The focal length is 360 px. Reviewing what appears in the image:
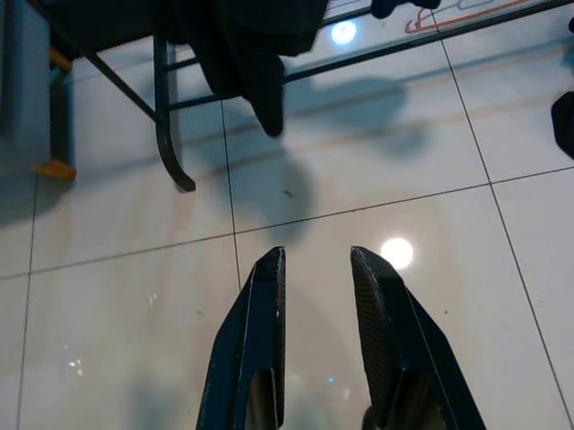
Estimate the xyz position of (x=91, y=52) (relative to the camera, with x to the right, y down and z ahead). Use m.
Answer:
(-0.324, -0.262, 0.595)

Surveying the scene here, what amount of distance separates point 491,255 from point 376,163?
306 millimetres

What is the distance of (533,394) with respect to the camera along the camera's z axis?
0.66m

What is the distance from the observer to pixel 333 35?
3.086ft

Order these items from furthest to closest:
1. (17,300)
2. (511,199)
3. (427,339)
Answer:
(17,300) → (511,199) → (427,339)

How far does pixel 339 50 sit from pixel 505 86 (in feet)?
1.30

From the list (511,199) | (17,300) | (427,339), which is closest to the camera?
(427,339)

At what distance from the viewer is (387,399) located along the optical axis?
0.243 ft

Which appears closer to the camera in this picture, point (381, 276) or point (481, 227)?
point (381, 276)

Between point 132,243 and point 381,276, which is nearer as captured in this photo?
point 381,276

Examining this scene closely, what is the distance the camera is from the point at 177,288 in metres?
0.85

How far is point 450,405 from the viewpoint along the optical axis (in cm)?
6.4

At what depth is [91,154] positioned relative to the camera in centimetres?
100.5

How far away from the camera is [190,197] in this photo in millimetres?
906

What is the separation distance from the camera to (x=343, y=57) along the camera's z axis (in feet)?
3.01

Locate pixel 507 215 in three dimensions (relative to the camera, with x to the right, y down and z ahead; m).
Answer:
(0.452, 0.009, 0.739)

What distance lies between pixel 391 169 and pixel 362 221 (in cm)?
13.6

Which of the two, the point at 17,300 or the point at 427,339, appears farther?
the point at 17,300

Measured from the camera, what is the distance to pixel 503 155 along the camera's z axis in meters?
0.77

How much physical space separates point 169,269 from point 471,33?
91.3 cm

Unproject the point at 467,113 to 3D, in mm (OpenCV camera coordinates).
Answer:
(408, -221, 813)

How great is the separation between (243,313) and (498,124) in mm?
871

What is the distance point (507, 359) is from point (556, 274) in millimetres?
189
